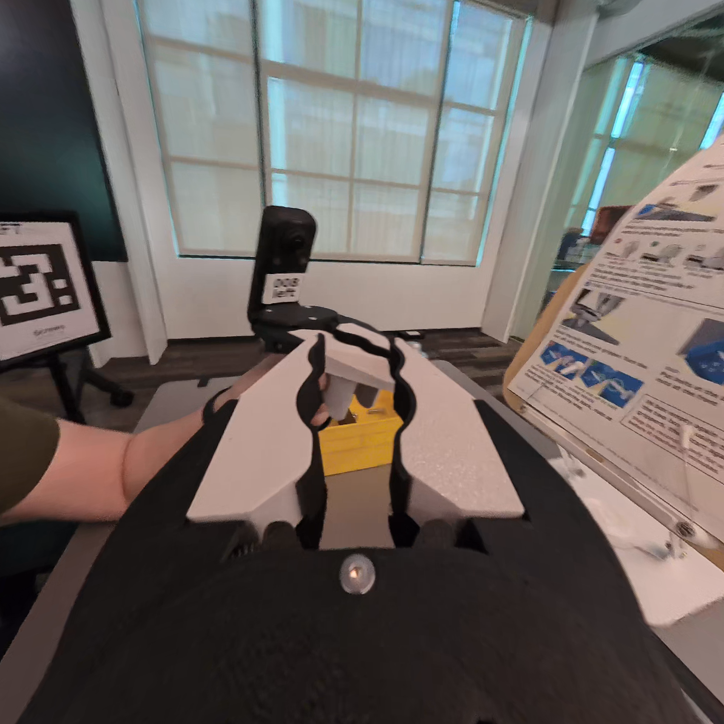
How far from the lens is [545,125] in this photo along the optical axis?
2.757m

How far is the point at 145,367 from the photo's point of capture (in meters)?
2.320

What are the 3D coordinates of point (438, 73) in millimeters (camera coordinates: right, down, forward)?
(648, -2452, 2596)

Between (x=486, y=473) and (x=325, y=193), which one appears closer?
(x=486, y=473)

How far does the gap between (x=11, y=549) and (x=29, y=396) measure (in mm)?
2058

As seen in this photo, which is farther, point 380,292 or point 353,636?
point 380,292

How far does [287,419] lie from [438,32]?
3.655 metres

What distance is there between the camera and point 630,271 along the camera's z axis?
0.368 metres

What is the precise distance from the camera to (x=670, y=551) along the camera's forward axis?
0.370 meters

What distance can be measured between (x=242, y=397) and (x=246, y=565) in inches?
1.99

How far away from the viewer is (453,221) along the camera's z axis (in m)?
3.158

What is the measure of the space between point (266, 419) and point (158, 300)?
3.041 metres

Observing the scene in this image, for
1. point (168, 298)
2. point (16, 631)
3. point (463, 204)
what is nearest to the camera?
point (16, 631)

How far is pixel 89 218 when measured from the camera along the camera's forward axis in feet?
3.579

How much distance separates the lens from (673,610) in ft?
1.079

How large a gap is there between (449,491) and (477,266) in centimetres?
370.0

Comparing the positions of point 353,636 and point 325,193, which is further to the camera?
point 325,193

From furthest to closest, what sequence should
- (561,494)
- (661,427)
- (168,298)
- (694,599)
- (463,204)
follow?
(463,204), (168,298), (694,599), (661,427), (561,494)

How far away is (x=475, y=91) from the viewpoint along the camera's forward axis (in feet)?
8.968

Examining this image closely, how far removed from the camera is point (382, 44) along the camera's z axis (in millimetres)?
2396

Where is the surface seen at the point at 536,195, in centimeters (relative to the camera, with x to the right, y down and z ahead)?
(165.8, -158.4, 290.1)

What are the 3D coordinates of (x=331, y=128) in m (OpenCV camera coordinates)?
(-0.251, -1.926, 2.516)

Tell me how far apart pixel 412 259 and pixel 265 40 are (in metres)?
1.999
